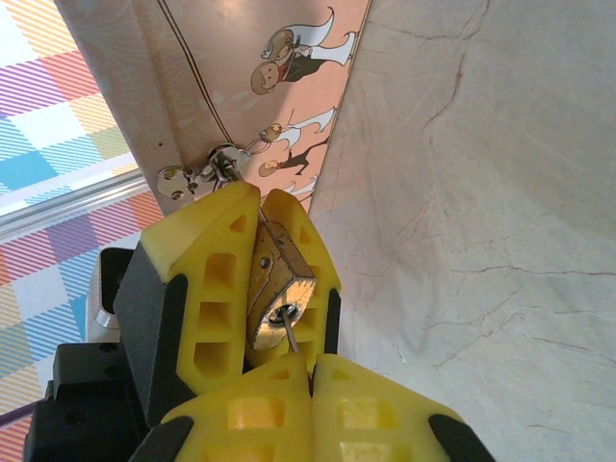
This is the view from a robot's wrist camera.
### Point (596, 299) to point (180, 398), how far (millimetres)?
I get 107 mm.

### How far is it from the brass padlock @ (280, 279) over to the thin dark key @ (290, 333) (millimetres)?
About 18 mm, straight-line.

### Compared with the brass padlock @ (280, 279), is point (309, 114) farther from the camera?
yes

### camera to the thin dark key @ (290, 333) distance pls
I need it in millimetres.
I'd say 110 mm.

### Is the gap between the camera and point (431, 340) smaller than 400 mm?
yes

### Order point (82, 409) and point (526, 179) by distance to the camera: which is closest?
Point (526, 179) sits closer.

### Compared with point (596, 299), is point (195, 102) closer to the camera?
no

